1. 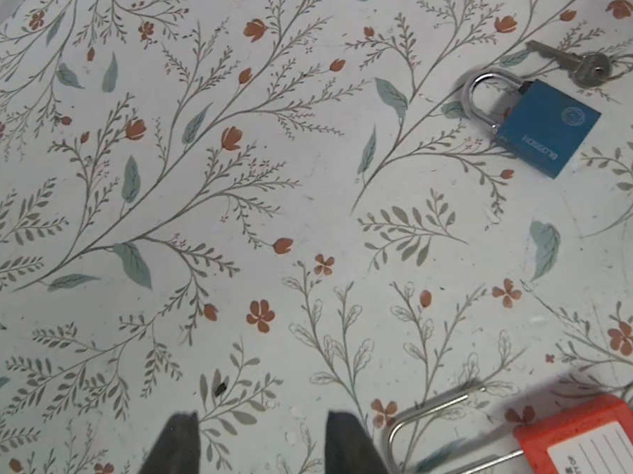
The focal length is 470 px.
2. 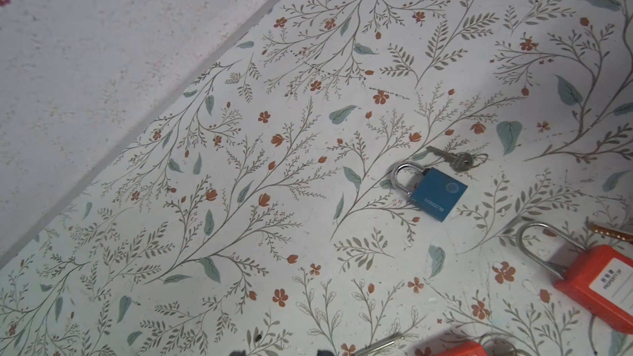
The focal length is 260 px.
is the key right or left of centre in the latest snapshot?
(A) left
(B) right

(B) right

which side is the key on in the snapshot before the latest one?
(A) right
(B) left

(A) right

